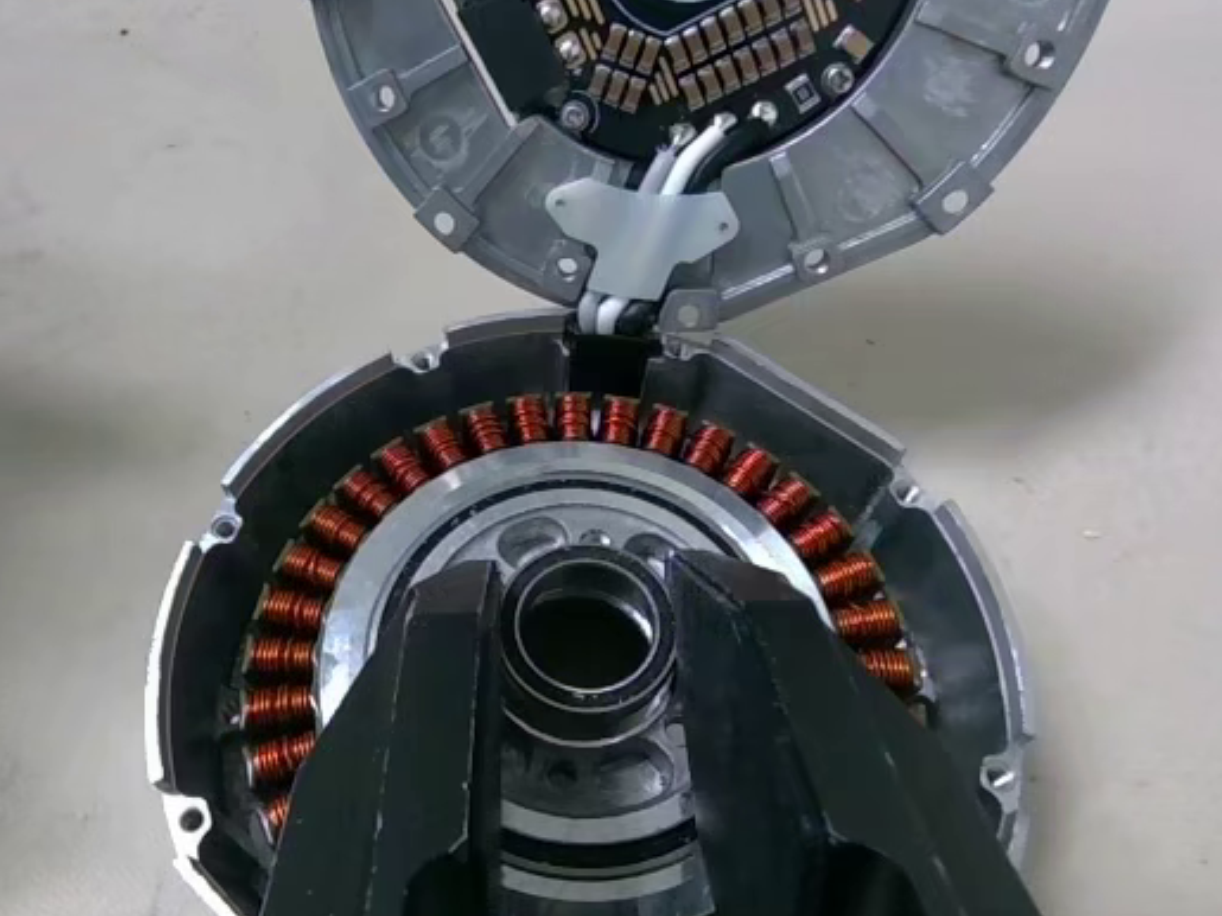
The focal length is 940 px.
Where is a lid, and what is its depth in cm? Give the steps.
Location: (701, 117)
Edge pixels: (357, 123), (1038, 123)
Size in the image = 1038 - 357 = 681 px
Physical size: about 7.8 cm
Distance = focal length * physical size / size in the image = 940 * 7.8 / 681 = 10.8 cm
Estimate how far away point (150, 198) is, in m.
0.18
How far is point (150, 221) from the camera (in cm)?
17.5
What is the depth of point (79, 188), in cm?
18.1
